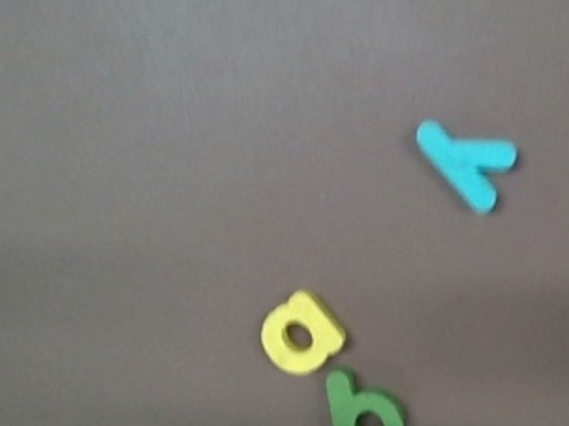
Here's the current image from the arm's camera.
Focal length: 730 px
Given the spot at pixel [506, 111] and the spot at pixel [117, 278], the farther one from the lens is the spot at pixel [117, 278].
The distance of the spot at pixel [117, 278] from the spot at pixel [248, 81] is about 9cm.
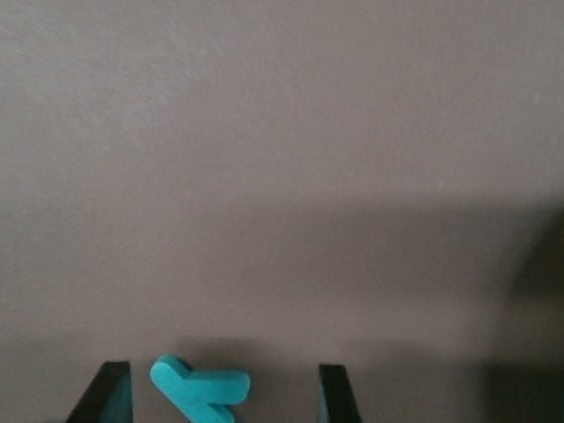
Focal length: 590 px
The distance of the spot at pixel [482, 148] from the spot at pixel [104, 57] is about 13cm.
